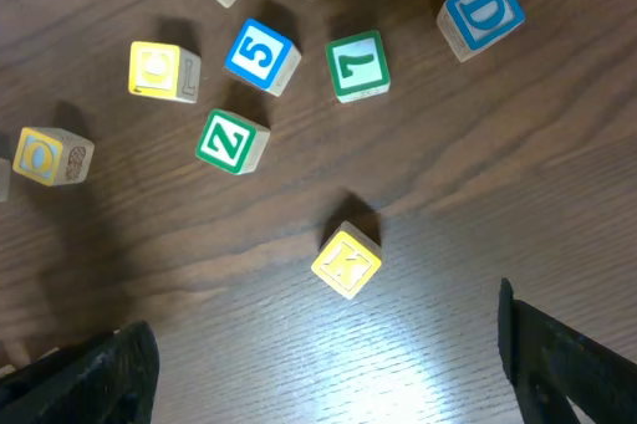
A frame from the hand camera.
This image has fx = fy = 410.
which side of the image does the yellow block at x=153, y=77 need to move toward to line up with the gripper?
Right.
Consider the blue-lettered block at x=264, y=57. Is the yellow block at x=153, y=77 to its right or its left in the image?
Left.
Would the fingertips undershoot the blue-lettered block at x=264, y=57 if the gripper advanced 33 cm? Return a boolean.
False
